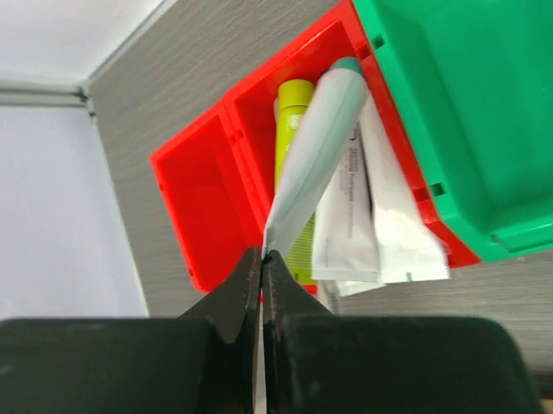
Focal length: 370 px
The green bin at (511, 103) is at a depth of 24.0 centimeters.
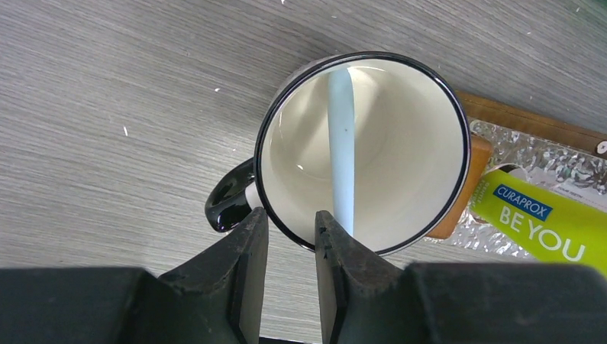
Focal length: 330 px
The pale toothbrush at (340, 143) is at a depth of 14.6 centimeters.
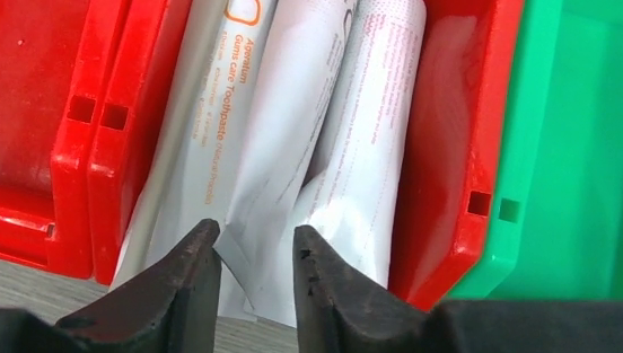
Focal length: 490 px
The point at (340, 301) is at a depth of 8.7 centimeters.
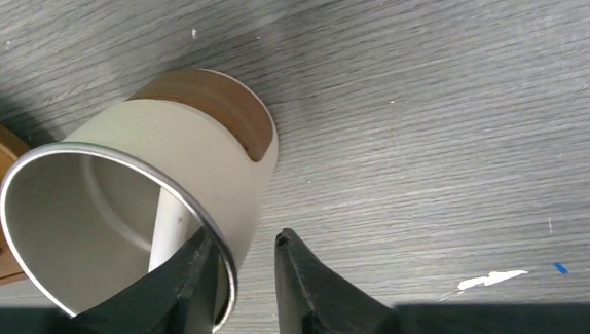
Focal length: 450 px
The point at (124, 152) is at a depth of 11.9 centimeters.
